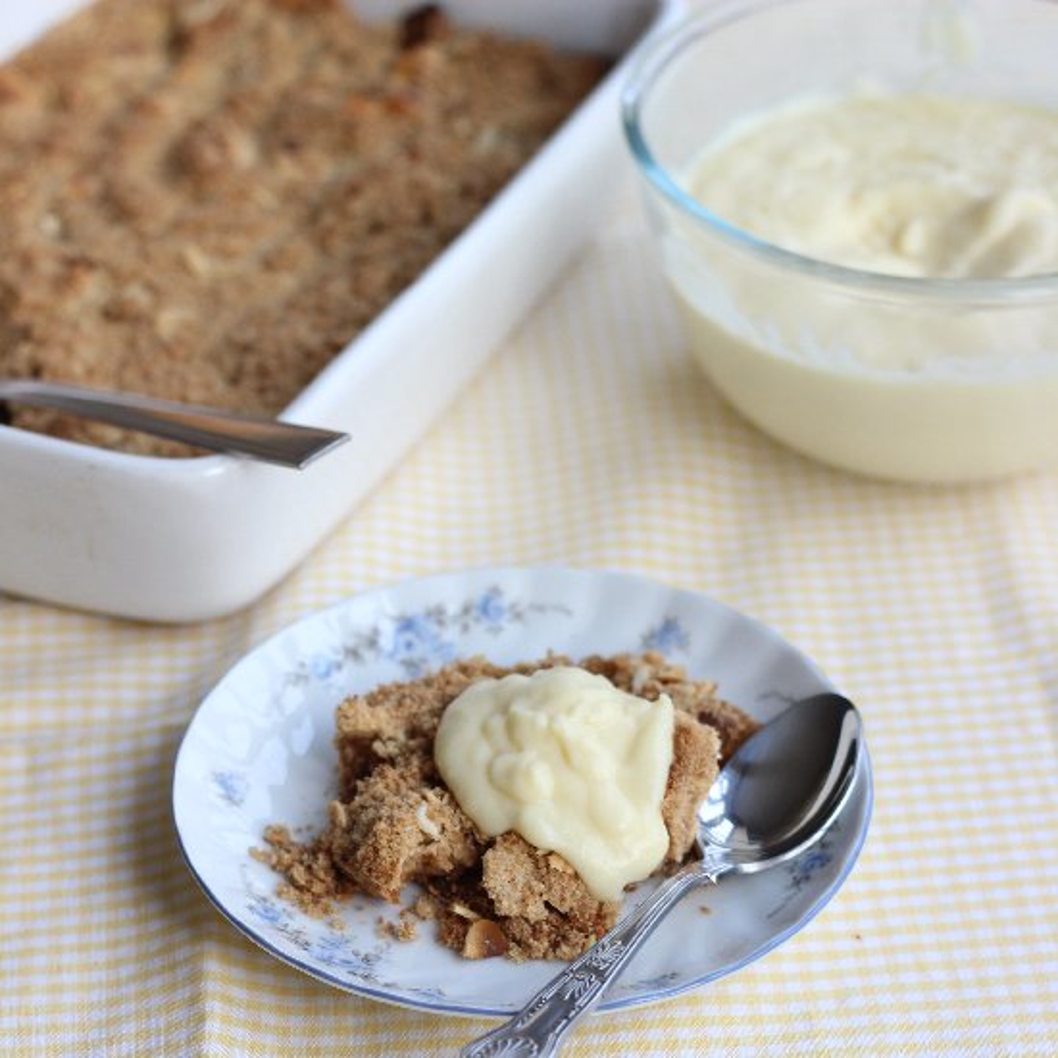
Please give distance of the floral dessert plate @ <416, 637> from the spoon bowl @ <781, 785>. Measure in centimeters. Roughly 10.6 centimeters
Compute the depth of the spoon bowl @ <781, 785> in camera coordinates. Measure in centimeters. Roughly 54.6 centimeters
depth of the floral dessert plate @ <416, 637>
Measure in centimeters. Roughly 59.9 centimeters
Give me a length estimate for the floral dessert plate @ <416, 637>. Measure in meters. Roughly 0.165 meters
